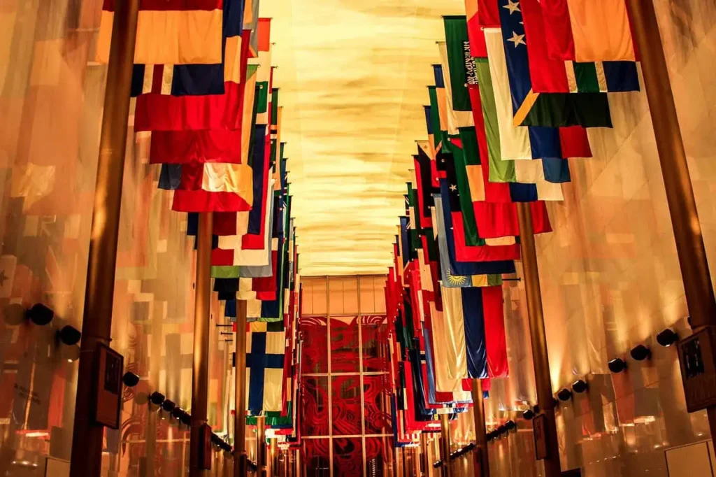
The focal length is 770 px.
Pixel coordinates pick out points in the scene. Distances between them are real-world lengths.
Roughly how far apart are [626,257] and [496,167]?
3.18m

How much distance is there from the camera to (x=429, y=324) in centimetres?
2277

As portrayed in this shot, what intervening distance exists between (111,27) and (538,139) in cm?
706

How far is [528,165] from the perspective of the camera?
13.8m

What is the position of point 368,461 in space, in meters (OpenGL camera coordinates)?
(0.67, -13.75, -47.78)

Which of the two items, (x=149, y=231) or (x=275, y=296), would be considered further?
(x=275, y=296)

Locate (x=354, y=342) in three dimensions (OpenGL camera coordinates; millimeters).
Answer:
(-202, -6675, -49750)

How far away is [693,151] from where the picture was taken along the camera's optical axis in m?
11.4

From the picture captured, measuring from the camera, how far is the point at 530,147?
13.0 meters

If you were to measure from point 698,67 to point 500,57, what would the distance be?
3.00 meters

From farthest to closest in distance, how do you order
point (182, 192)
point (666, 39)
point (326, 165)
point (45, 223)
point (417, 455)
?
1. point (417, 455)
2. point (326, 165)
3. point (182, 192)
4. point (666, 39)
5. point (45, 223)

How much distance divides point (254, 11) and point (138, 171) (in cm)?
386

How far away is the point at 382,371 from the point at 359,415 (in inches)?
122

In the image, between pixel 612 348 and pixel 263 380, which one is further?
pixel 263 380

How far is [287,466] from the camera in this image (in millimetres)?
48281

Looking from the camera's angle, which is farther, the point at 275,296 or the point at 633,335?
the point at 275,296

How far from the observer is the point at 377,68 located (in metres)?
24.4

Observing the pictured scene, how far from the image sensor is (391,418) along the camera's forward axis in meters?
47.9

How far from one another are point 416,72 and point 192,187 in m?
12.6

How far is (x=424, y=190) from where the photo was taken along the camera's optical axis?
22.3 m

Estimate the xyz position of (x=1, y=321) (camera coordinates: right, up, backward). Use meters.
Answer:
(-4.04, -0.94, -8.77)

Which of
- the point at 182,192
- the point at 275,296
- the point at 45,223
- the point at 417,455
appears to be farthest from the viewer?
the point at 417,455

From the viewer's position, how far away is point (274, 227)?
21359 mm
